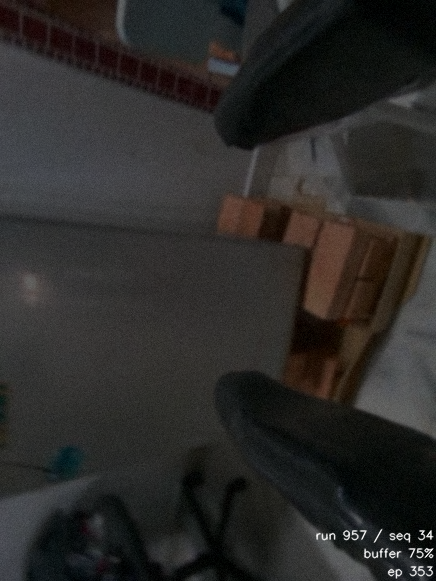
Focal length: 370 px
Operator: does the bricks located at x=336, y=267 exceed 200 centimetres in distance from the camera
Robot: Nope.
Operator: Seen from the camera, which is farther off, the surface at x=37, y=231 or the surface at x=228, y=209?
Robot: The surface at x=228, y=209.
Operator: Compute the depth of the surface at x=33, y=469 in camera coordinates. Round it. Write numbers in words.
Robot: Fifty-seven centimetres.
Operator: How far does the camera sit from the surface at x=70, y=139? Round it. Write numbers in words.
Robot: Eighty-two centimetres.
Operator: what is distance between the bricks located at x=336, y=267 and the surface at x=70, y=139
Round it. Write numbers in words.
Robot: Sixty-five centimetres.
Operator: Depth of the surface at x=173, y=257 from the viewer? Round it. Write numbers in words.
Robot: Sixty-one centimetres.
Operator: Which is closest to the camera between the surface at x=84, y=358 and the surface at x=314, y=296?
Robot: The surface at x=84, y=358.
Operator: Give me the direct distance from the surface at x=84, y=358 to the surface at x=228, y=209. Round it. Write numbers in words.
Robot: Sixty centimetres.
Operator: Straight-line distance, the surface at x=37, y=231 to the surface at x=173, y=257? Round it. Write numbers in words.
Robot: Twenty-one centimetres.
